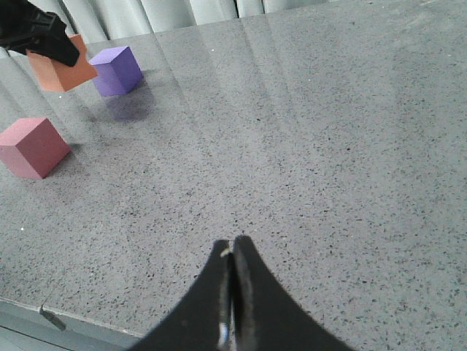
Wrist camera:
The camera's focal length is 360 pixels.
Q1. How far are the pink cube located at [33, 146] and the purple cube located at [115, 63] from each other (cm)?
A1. Approximately 20.0 centimeters.

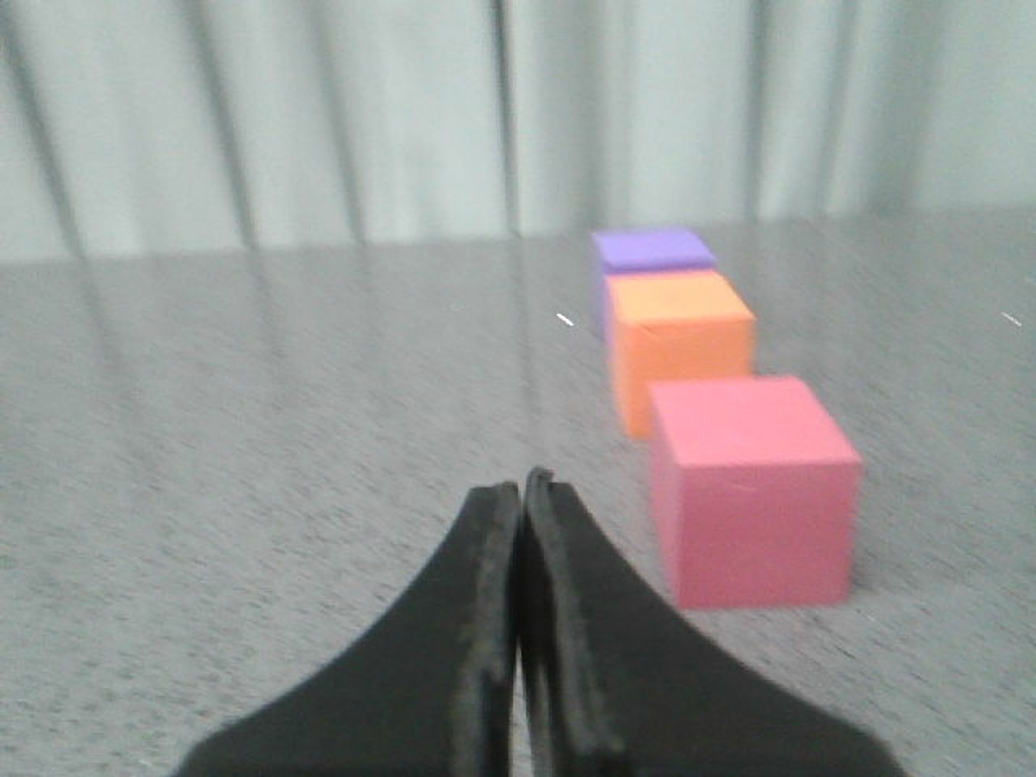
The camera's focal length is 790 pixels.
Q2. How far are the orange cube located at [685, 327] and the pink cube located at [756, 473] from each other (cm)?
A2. Approximately 11.9 centimeters.

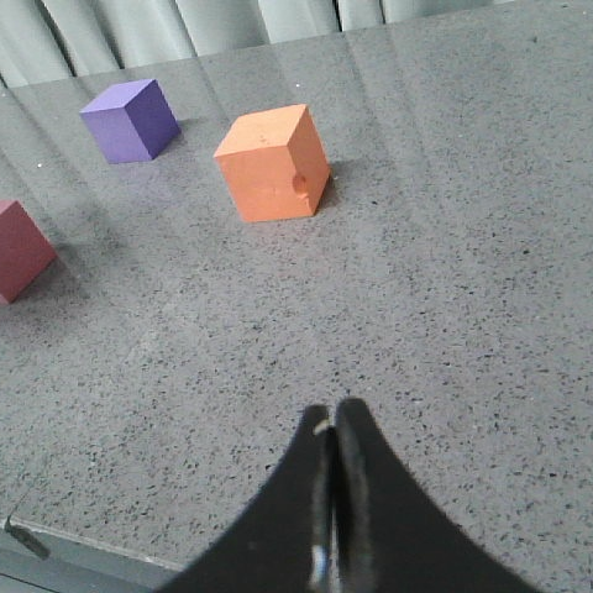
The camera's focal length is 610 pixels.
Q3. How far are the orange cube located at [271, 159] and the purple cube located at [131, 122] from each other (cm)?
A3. Approximately 23.4 centimeters.

